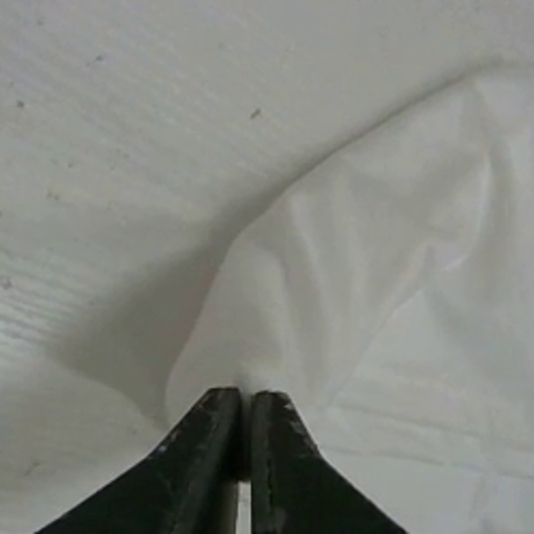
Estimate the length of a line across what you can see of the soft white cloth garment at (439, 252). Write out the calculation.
Physical span ≈ 13.6 cm
Edge pixels: (413, 106), (478, 467)
Apparent span = √((478 − 413)² + (467 − 106)²) = 367 px
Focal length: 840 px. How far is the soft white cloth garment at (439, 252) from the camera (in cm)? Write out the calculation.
Distance from the camera = focal length × physical span / apparent span = 840 × 13.6 / 367 = 31.1 cm
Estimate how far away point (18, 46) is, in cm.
21.2
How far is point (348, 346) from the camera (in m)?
0.26
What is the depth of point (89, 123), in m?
0.22
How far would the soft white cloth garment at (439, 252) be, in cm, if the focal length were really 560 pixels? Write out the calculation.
Distance from the camera = focal length × physical span / apparent span = 560 × 13.6 / 367 = 20.8 cm
